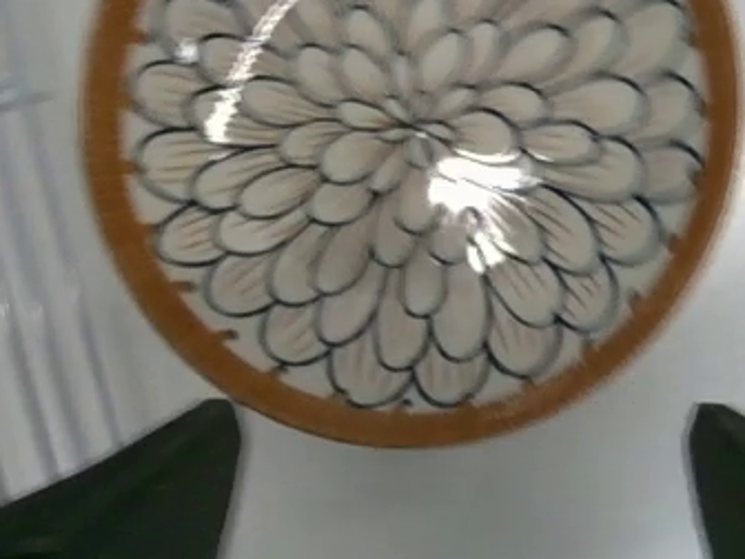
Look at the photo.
<question>Is the plate at column 409, row 103 left or right of the gripper, and by how much? Answer in cm.</question>
<answer>left: 1.7</answer>
<question>If the hand keeps moving straight where it points, how far until the fingertips are level with the plate at column 409, row 103? Answer in cm. Number only.</question>
<answer>16.3</answer>
